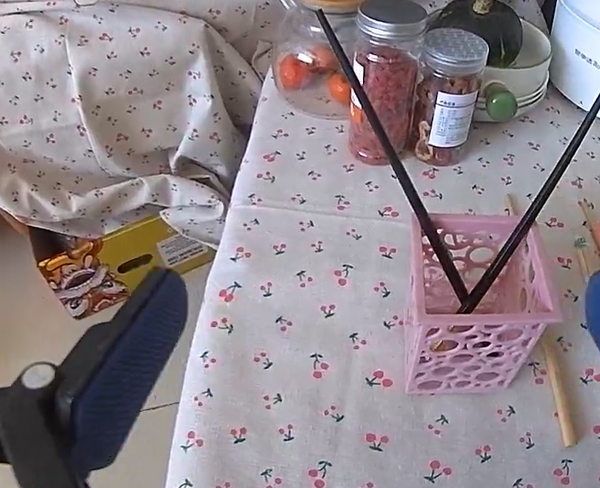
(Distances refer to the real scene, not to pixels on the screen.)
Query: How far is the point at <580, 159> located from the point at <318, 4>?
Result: 31.4 cm
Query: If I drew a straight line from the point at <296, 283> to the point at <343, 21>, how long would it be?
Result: 25.0 cm
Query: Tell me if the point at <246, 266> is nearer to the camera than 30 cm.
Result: No
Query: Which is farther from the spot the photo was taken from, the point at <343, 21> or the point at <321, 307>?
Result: The point at <343, 21>
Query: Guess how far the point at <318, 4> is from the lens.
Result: 41.3 cm
